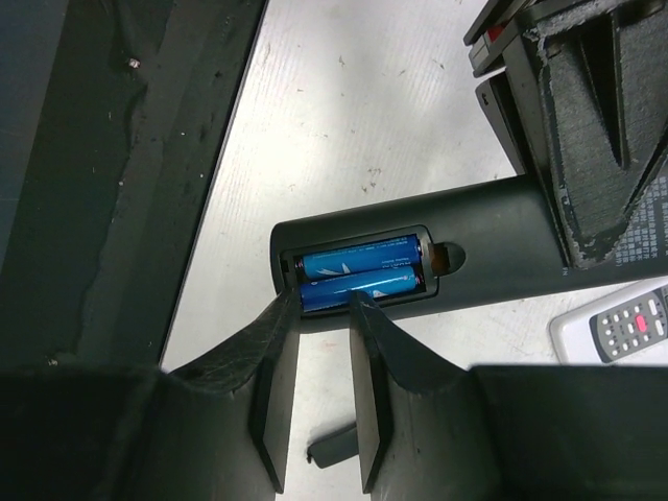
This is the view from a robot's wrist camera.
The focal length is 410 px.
[request] Could you estimate how far the blue battery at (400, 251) is from the gripper's fingertips in each direction? Please give signed x, y, z in meters, where the axes are x right, y down, z forward.
[reply] (0.028, -0.018, 0.001)
[request] The white remote's position minus the fingertip position, in camera axes x right, y down, z forward, units of meters: what is it?
[reply] (0.242, 0.047, 0.187)
